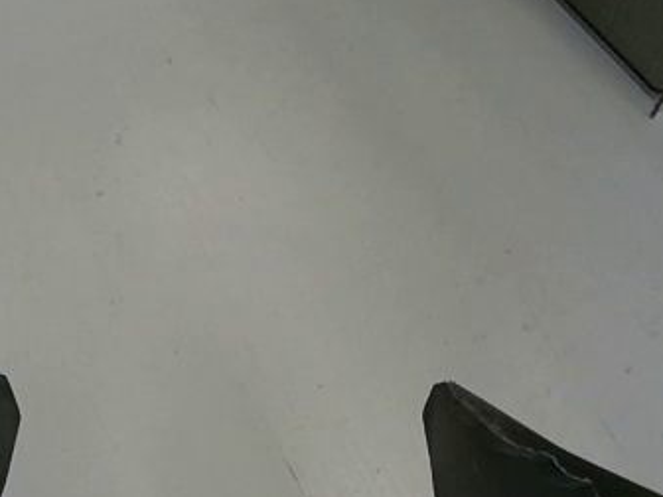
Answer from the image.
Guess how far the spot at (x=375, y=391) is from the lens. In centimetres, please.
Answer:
I'd estimate 34.8 centimetres.
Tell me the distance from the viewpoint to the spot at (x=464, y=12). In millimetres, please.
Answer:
Depth: 450 millimetres.
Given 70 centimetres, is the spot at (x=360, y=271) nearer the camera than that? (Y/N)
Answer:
Y
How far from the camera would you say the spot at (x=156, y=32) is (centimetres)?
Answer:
It's roughly 43.7 centimetres from the lens.
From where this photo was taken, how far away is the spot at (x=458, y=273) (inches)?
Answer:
Close to 14.8 inches.
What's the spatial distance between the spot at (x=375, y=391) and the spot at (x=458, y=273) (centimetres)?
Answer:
It comes to 7.2 centimetres.
